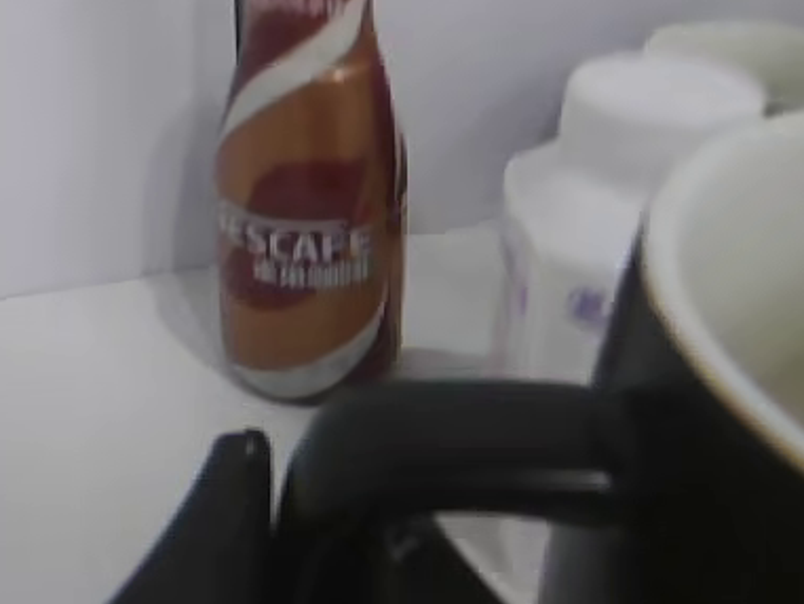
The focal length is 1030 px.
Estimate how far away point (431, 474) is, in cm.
8.9
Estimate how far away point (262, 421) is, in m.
0.307
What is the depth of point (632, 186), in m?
0.212
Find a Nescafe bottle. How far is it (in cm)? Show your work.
Location: (311, 165)
Opposite edges: (224, 119), (395, 119)
Apparent size = 395 - 224 = 171 px
Actual size: about 4.7 cm
Distance = focal length * actual size / apparent size = 1030 * 4.7 / 171 = 28.3 cm
